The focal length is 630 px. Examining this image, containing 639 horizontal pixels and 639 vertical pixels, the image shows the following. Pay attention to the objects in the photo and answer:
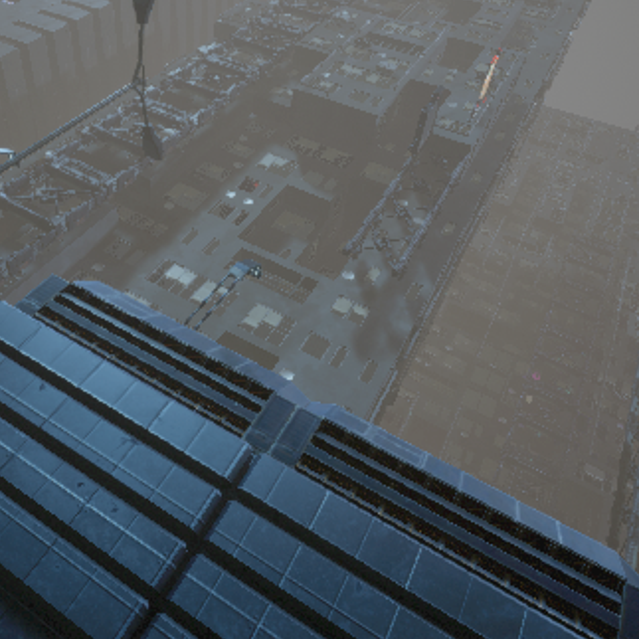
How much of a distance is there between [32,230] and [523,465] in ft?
142

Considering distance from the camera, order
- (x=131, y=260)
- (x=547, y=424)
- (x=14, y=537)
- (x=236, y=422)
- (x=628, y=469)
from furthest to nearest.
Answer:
(x=547, y=424) → (x=628, y=469) → (x=131, y=260) → (x=236, y=422) → (x=14, y=537)

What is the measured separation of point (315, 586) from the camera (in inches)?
376

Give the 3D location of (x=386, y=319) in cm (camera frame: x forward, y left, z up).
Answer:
(3259, -315, 19)

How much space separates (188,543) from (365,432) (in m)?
3.83

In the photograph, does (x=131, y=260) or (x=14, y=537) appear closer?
(x=14, y=537)

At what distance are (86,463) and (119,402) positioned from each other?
119cm

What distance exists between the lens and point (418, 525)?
1120 cm

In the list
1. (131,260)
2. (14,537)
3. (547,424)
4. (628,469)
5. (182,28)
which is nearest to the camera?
(14,537)

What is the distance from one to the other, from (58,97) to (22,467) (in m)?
53.9

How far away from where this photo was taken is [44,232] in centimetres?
3106

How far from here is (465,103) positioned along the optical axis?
42.2 meters

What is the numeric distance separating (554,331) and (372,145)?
1331 inches

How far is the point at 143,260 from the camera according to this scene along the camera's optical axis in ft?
108

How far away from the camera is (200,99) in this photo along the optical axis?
4136cm

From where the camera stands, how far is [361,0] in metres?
58.8

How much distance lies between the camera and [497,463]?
5796 centimetres

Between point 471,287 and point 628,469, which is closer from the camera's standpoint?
point 628,469

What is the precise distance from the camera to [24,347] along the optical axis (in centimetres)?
1123

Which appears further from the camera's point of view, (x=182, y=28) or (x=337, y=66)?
(x=182, y=28)

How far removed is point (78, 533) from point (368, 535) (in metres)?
4.30

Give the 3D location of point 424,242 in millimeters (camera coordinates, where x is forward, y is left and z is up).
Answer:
(36855, -5734, 4553)

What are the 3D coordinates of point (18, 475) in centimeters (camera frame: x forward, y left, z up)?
(972, 472, -243)
